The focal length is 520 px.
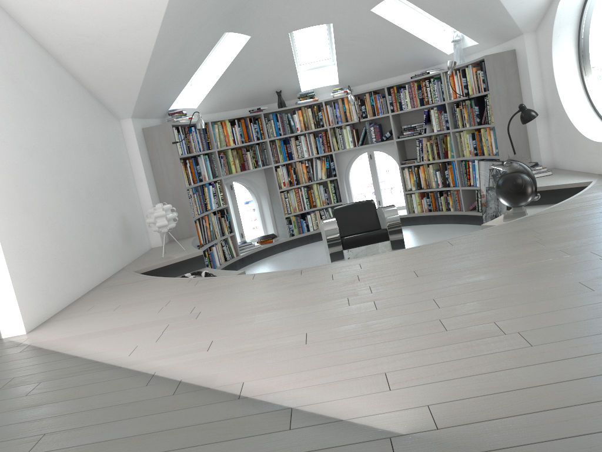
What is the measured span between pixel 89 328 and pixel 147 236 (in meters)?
2.78

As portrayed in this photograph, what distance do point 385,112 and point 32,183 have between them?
16.5ft

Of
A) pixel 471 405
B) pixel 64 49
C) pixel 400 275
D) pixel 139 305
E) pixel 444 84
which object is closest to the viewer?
pixel 471 405

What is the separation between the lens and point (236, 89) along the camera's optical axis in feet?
23.7

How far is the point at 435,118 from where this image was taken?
23.3 ft

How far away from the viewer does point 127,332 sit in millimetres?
2964

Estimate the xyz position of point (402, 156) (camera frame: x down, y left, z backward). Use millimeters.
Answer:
(-793, -1497, -7651)

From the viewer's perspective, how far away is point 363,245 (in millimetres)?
5585

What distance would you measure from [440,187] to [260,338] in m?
5.32

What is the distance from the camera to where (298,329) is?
97.0 inches

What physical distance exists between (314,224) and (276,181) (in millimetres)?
898

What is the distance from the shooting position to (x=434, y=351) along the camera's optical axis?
195cm

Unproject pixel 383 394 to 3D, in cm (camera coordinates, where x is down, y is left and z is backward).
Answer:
(61, -27, -172)

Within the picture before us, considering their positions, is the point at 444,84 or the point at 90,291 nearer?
the point at 90,291

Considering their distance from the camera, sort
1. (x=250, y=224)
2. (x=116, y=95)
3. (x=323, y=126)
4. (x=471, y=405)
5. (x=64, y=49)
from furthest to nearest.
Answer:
(x=250, y=224) → (x=323, y=126) → (x=116, y=95) → (x=64, y=49) → (x=471, y=405)

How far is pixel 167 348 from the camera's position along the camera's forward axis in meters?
2.57

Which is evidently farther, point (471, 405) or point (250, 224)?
point (250, 224)

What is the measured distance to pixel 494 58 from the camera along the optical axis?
19.1 ft

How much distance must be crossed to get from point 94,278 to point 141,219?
57.1 inches

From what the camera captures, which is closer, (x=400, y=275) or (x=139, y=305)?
(x=400, y=275)

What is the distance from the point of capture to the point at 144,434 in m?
1.78

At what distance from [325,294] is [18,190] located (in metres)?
2.30

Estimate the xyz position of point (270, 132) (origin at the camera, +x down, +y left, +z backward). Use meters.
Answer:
(-1.14, 0.45, -7.64)
